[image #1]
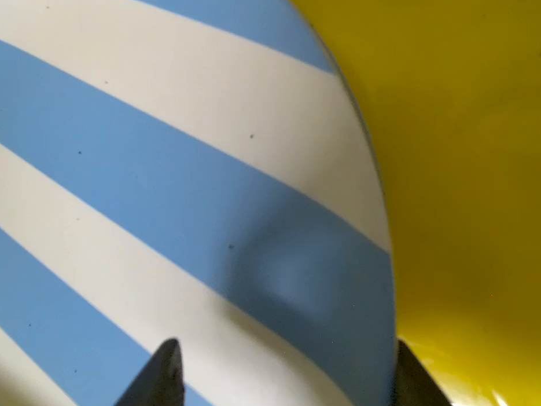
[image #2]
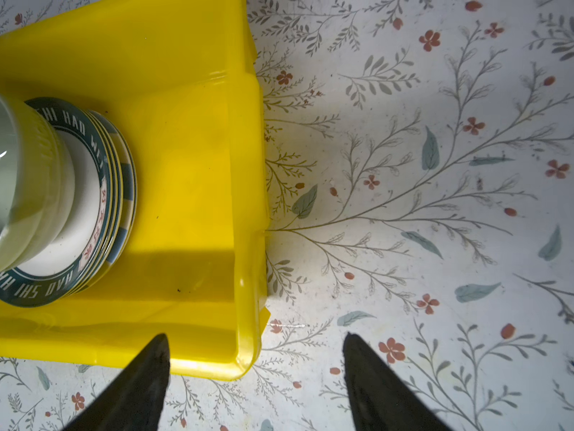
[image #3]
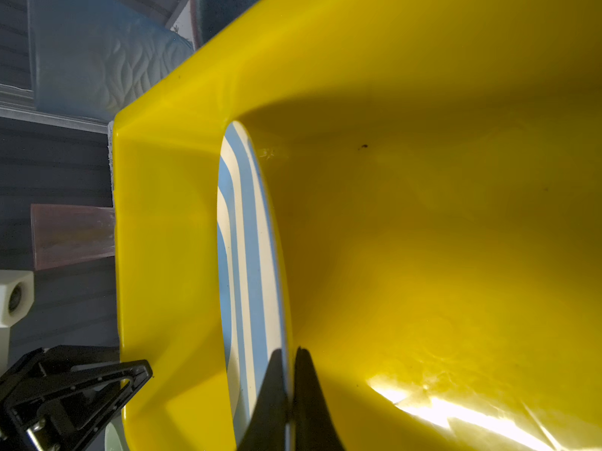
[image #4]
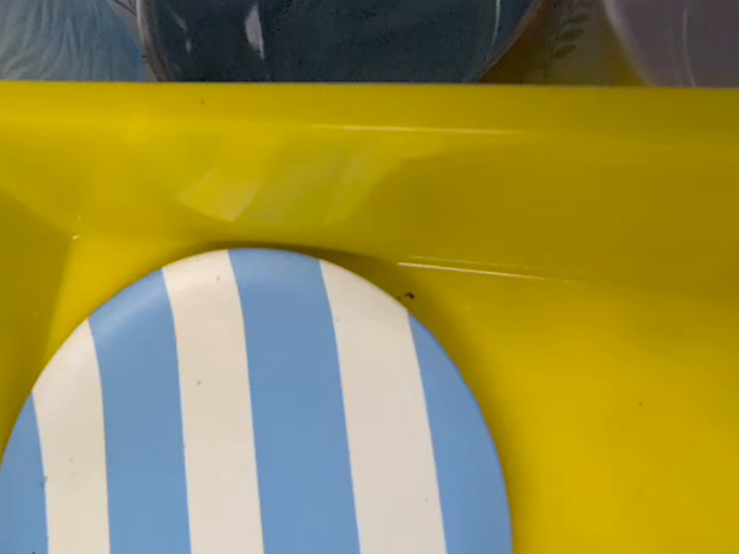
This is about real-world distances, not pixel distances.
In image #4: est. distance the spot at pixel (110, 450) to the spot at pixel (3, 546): 5.8 cm
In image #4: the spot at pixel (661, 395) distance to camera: 24.1 cm
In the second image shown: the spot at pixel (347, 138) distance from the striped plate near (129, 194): 21.7 cm
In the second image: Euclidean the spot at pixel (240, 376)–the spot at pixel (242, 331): 2.3 cm
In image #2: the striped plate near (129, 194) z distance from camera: 22.5 cm
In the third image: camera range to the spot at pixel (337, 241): 16.9 cm
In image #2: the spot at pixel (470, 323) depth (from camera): 21.0 cm
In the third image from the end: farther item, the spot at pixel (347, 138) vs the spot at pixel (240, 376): The spot at pixel (347, 138)
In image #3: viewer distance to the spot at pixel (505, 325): 11.4 cm
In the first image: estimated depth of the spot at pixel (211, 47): 10.0 cm
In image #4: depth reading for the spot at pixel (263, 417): 26.0 cm
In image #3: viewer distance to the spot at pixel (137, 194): 19.3 cm
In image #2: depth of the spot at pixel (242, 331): 13.4 cm
